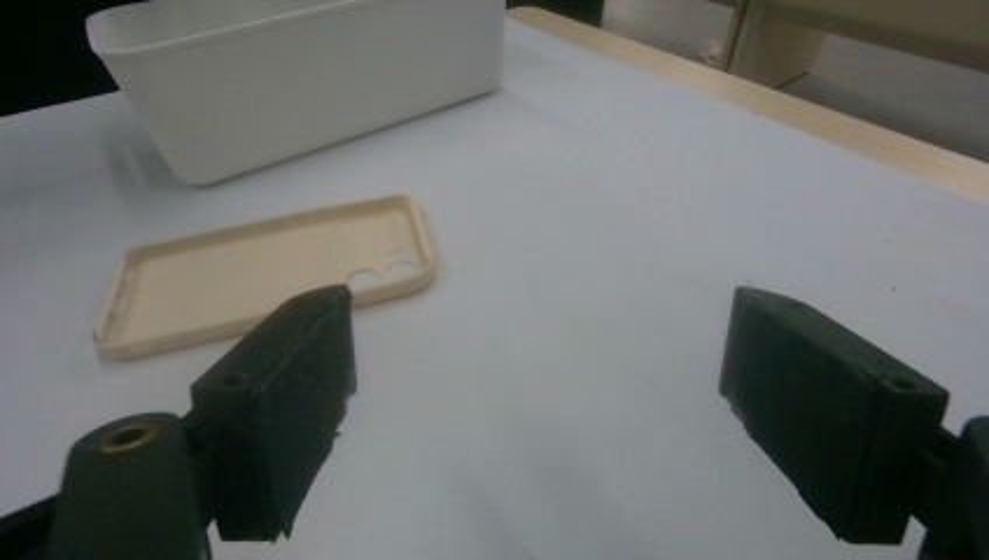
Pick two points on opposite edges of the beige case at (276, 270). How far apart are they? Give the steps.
Physical span: about 17.3 cm
Endpoints: (101, 311), (429, 235)
Span in the image = sqrt((429 - 101)^2 + (311 - 235)^2) = 337 px
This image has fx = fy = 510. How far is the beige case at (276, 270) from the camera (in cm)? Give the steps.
Distance from the camera = focal length * physical span / span in the image = 510 * 17.3 / 337 = 26.2 cm
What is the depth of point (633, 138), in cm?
37.1
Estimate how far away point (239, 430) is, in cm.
6.3
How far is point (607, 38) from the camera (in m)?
0.57
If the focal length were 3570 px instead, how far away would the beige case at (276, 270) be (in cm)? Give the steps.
Distance from the camera = focal length * physical span / span in the image = 3570 * 17.3 / 337 = 183.3 cm
